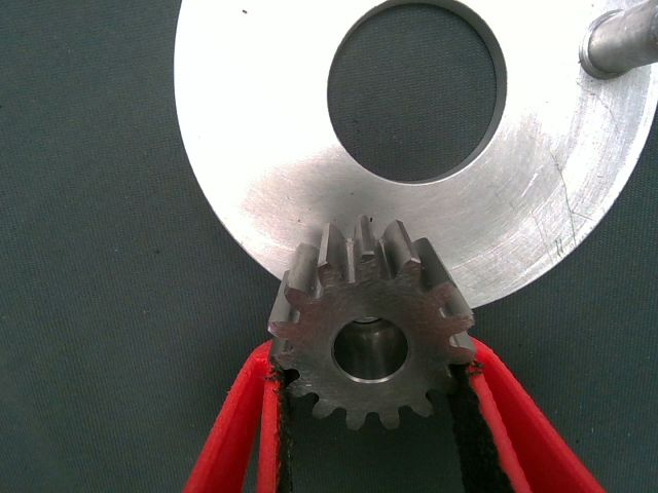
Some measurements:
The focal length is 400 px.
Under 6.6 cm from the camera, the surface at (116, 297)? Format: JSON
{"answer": false}
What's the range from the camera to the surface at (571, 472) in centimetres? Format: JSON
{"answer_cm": 6.1}
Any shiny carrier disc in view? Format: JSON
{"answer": true}
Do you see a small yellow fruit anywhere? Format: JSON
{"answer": false}
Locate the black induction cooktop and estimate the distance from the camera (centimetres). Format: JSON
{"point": null, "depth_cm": null}
